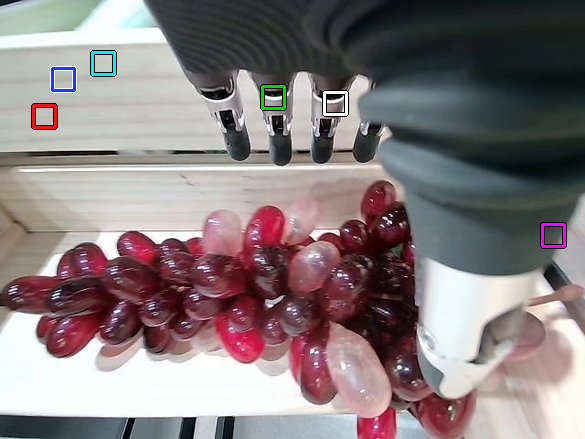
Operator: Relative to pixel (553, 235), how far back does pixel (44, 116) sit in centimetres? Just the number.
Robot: 14.0
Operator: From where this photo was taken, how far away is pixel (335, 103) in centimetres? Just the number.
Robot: 14.0
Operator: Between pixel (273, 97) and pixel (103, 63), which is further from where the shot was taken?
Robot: pixel (103, 63)
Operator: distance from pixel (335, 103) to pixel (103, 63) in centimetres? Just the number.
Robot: 14.3
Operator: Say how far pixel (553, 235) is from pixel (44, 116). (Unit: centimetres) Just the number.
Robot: 27.6
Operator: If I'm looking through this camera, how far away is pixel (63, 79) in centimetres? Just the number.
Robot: 17.8
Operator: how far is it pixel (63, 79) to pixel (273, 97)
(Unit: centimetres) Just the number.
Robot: 14.5
